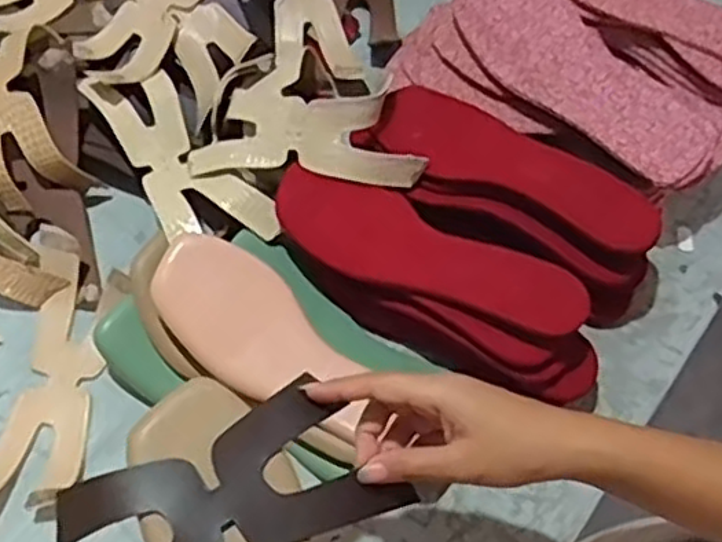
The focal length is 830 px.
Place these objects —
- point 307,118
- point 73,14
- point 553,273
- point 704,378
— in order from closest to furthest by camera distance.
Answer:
point 553,273
point 307,118
point 73,14
point 704,378

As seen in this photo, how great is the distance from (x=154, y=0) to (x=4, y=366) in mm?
331

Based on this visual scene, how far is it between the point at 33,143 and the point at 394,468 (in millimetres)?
393

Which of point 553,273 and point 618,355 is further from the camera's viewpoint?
point 618,355

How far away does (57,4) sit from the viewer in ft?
2.364

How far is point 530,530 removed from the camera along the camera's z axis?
1.894 ft

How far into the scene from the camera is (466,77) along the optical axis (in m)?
0.693

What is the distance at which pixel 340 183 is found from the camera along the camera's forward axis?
2.080 feet

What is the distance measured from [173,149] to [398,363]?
0.833 ft

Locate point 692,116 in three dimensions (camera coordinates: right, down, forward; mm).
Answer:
(259, -120, 651)

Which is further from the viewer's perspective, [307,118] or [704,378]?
[704,378]

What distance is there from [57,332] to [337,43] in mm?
359

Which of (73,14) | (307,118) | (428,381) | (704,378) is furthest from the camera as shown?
(704,378)

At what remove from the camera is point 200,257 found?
1.924ft

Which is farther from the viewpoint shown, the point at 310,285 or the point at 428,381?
the point at 310,285

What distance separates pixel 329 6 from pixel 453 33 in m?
0.142

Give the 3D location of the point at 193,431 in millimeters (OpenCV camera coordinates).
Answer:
(-89, 85, 434)

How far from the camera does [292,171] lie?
25.20 inches

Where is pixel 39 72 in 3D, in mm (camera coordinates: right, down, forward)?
(-256, -158, 655)

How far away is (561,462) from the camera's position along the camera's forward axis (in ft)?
1.352

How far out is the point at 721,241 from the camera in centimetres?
69.6

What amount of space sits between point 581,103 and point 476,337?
0.708 ft

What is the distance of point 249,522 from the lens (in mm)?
423
